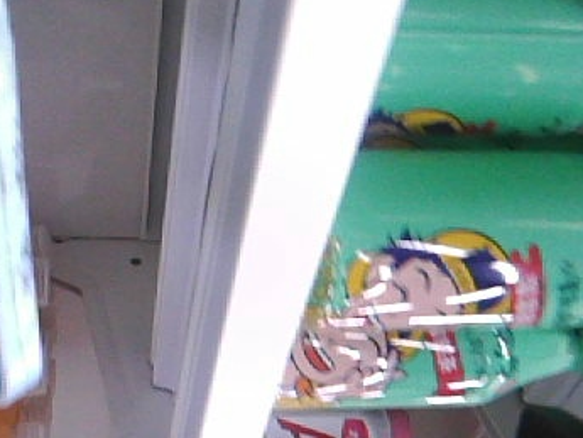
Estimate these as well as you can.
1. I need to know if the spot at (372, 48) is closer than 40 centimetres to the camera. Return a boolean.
true
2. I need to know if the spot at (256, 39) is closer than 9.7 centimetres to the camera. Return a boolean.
false
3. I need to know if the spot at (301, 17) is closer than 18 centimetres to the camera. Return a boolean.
true
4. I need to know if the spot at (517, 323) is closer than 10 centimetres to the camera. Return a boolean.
false
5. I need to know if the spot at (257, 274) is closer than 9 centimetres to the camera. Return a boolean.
false
